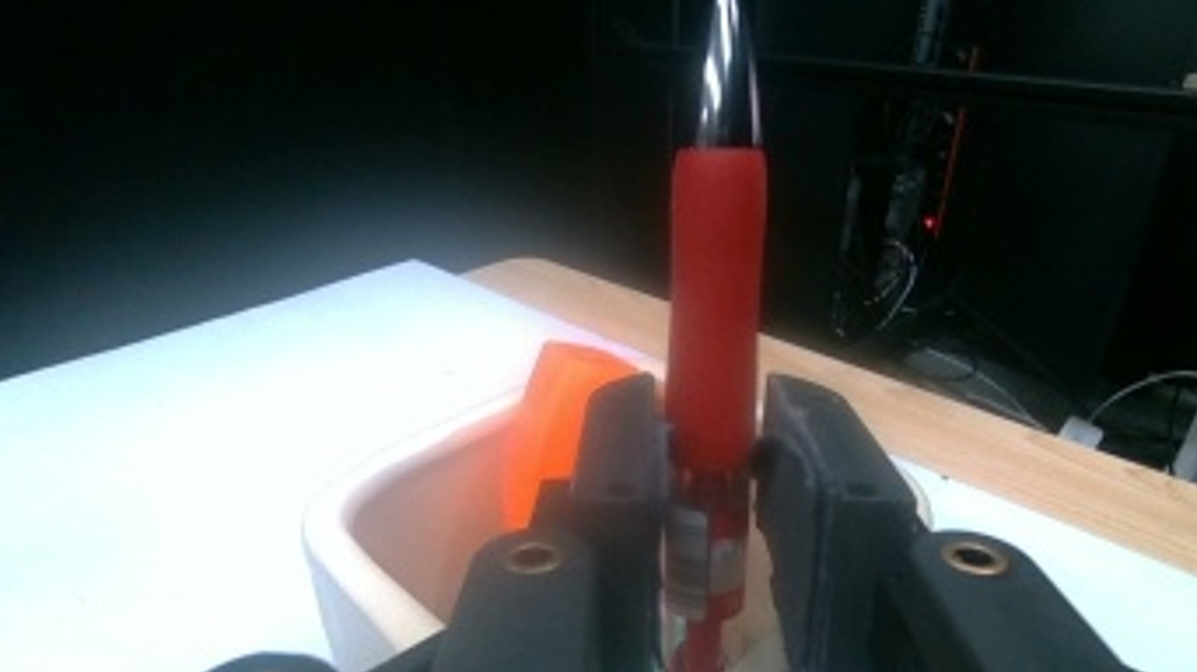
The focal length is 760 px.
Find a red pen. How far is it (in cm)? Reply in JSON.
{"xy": [719, 166], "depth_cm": 8.6}
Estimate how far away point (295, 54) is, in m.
0.820
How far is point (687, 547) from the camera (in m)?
0.098
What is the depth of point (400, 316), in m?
0.454
